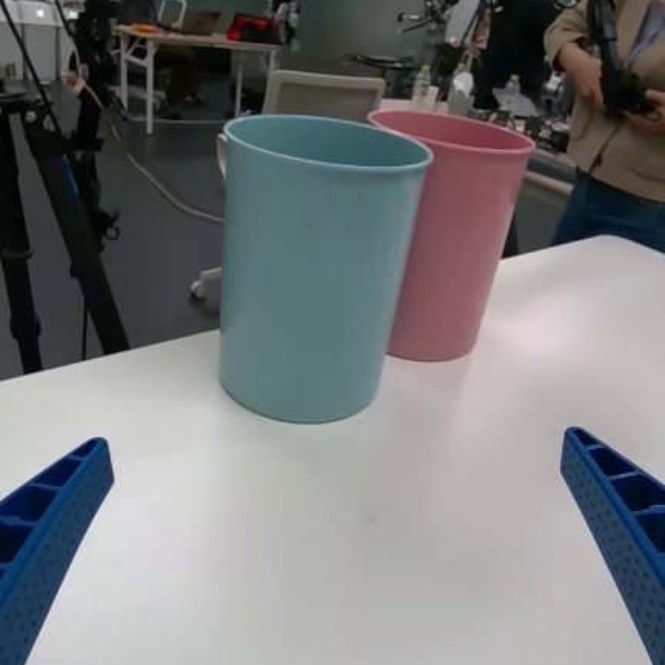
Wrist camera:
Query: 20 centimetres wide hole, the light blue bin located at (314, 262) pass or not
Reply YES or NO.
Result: YES.
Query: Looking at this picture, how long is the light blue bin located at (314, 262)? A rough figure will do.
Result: 25 centimetres.
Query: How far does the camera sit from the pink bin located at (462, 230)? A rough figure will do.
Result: 51 centimetres.
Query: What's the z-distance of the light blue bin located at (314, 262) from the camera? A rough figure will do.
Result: 39 centimetres.
